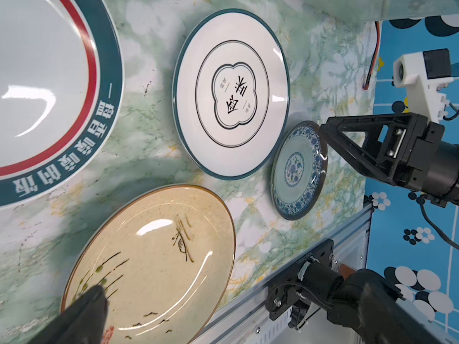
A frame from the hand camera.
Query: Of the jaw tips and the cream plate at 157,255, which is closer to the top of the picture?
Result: the cream plate at 157,255
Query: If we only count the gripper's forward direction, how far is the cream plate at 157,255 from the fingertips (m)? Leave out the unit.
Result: 0.139
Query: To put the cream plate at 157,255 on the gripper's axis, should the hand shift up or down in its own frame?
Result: down
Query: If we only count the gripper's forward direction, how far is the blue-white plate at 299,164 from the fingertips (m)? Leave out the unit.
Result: 0.325
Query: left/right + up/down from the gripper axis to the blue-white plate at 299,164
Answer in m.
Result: right: 0.123 / down: 0.130
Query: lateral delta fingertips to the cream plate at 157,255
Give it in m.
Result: left: 0.075
